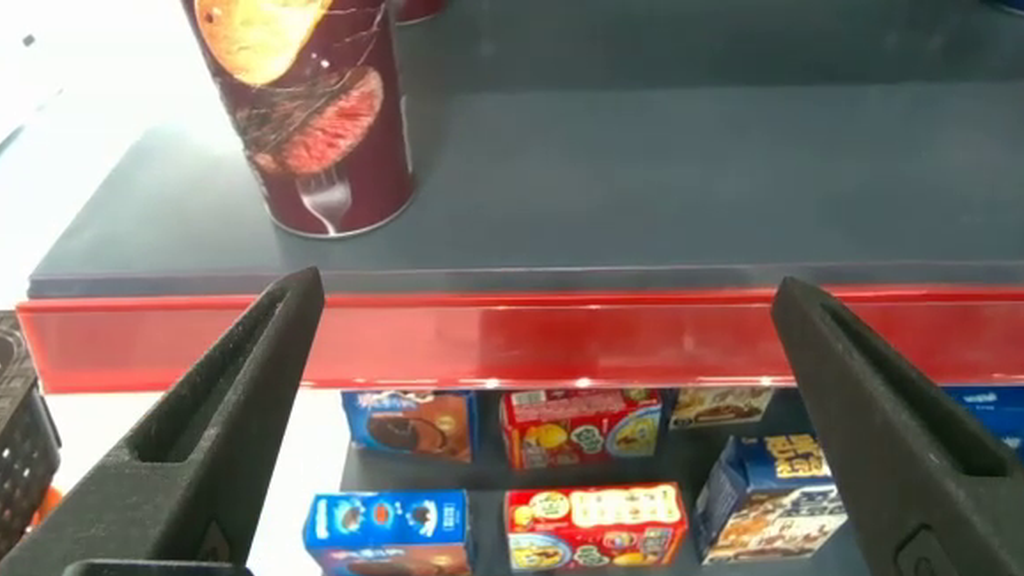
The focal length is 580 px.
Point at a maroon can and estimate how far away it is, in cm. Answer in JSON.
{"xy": [298, 52], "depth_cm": 18.8}
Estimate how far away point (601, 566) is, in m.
0.539
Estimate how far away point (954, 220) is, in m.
0.233
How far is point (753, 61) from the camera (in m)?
0.320
